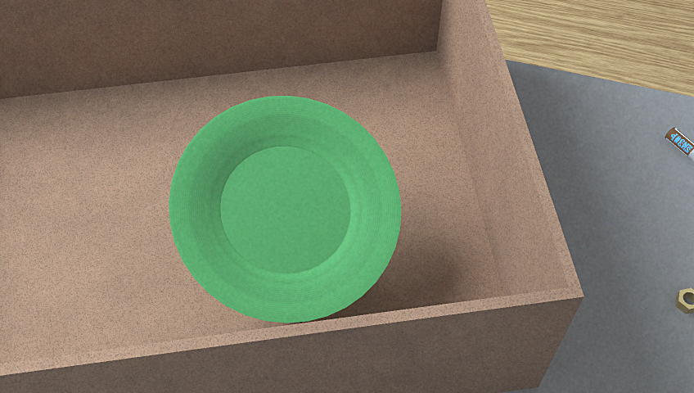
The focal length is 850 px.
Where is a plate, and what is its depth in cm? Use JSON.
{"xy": [285, 209], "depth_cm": 70.9}
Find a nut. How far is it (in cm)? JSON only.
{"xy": [682, 303], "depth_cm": 75.6}
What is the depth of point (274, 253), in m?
0.698
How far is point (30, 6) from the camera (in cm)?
80.2
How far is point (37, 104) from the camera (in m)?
0.895
